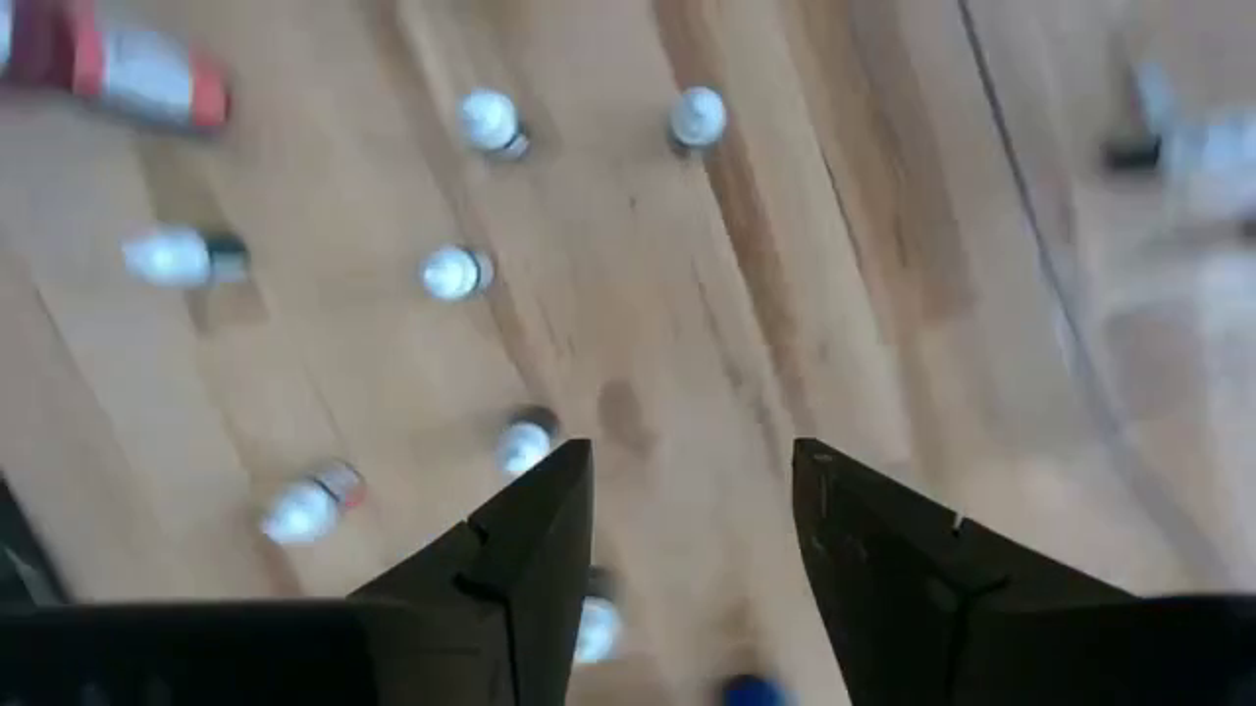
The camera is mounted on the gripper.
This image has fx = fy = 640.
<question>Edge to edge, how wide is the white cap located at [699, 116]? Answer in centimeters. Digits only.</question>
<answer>1.7</answer>
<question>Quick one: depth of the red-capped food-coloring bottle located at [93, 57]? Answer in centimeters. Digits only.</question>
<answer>17.8</answer>
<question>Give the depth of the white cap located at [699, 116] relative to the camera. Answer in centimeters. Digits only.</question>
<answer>20.2</answer>
